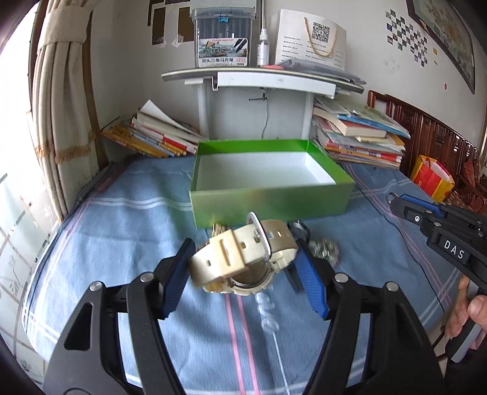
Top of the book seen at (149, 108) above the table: 16.7 cm.
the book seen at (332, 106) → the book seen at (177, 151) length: 45.3 cm.
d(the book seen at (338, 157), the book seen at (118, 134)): 64.2 cm.
